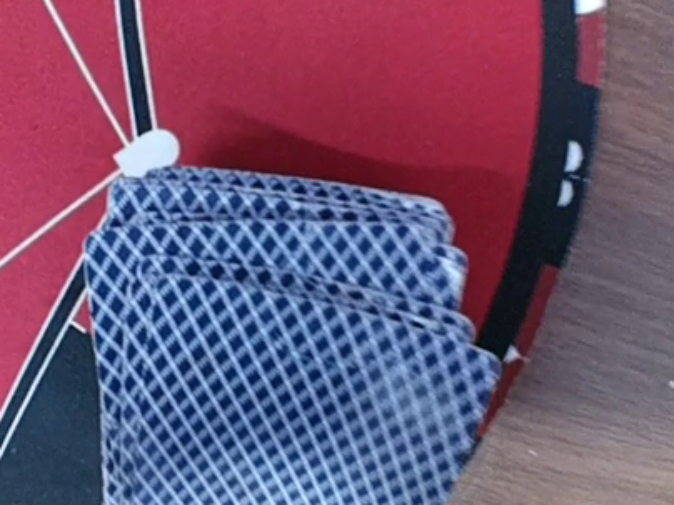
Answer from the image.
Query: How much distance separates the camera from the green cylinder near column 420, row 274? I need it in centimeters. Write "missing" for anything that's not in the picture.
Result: missing
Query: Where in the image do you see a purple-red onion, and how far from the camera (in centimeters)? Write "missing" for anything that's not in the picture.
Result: missing
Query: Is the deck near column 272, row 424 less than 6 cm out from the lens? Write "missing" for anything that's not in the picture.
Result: No.
